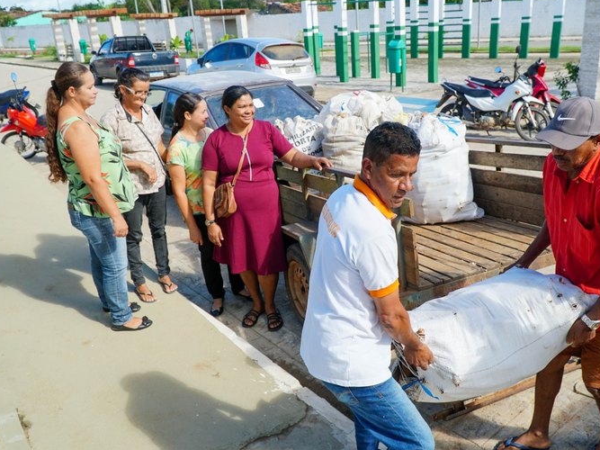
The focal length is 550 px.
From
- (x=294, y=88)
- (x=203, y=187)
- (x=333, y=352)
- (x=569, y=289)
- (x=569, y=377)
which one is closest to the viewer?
(x=333, y=352)

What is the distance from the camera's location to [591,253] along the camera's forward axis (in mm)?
2286

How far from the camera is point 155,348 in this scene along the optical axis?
12.2 ft

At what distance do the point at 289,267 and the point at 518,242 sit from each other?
1.65m

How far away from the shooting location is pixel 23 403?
3212 millimetres

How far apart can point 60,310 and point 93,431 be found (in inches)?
63.4

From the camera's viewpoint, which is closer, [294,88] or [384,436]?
[384,436]

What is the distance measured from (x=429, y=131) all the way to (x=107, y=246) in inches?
95.3

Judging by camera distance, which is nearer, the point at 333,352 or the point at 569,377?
the point at 333,352

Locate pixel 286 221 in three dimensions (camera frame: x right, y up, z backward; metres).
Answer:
(-0.11, 0.03, -4.39)

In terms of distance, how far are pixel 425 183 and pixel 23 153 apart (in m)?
9.24

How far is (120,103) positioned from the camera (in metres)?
4.37

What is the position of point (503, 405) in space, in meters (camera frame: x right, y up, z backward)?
(1.15, -1.02, -3.06)

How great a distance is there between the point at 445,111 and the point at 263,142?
6906 mm

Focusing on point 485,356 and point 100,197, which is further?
point 100,197

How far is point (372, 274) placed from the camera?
1.87m

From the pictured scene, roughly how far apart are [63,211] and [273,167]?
3395 millimetres

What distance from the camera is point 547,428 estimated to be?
2.63 m

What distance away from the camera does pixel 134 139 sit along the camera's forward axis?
4.35 metres

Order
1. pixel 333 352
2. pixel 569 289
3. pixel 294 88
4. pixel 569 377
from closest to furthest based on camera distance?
pixel 333 352
pixel 569 289
pixel 569 377
pixel 294 88

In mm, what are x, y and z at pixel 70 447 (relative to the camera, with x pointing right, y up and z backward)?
(-1163, -1131, -2849)

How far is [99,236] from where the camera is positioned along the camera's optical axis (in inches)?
146

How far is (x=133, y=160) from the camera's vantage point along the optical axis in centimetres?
434
